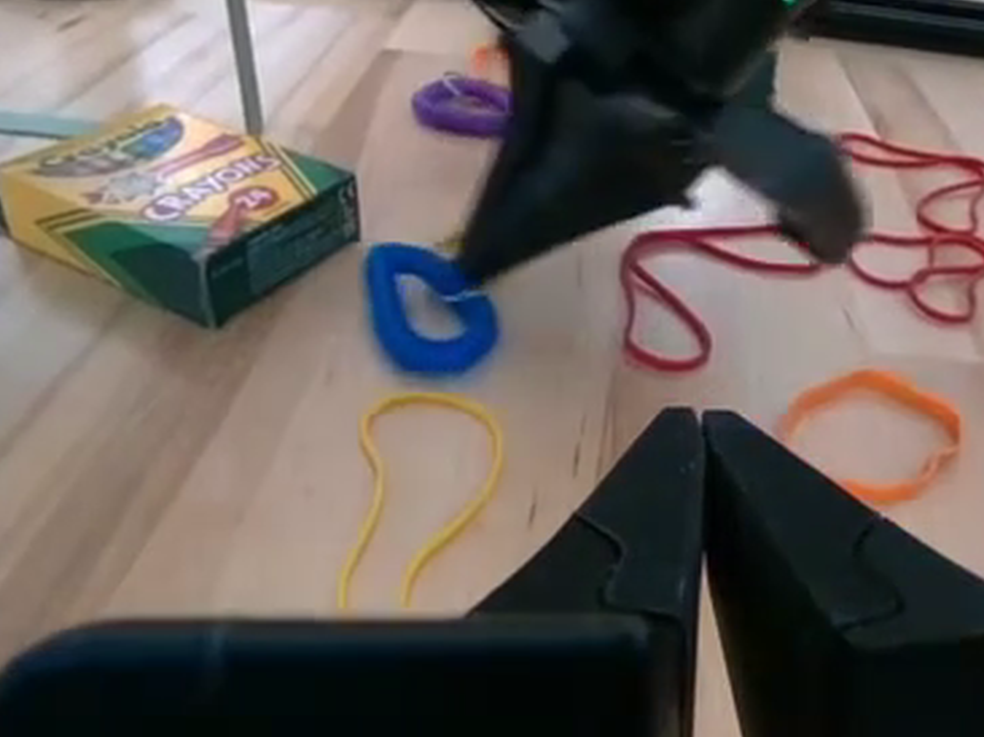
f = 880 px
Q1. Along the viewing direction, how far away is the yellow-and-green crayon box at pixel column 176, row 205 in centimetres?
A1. Approx. 28.1 centimeters

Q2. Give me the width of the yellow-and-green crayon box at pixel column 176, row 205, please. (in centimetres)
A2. Approx. 10.6 centimeters

